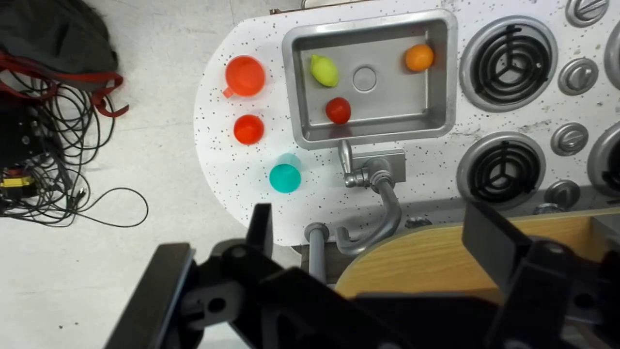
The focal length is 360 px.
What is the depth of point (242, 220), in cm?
62.3
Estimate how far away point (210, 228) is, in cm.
125.7
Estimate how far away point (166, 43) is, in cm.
106.0
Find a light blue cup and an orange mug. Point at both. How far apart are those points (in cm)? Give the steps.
Light blue cup: at (285, 175), depth ~ 51.7 cm
Orange mug: at (244, 69), depth ~ 49.5 cm
Difference in the image plane ~ 15.7 cm
Depth difference = 51.7 - 49.5 = 2.2 cm
Total distance = sqrt(difference in the image plane**2 + depth difference**2) = sqrt(15.7**2 + 2.2**2) = 15.9 cm
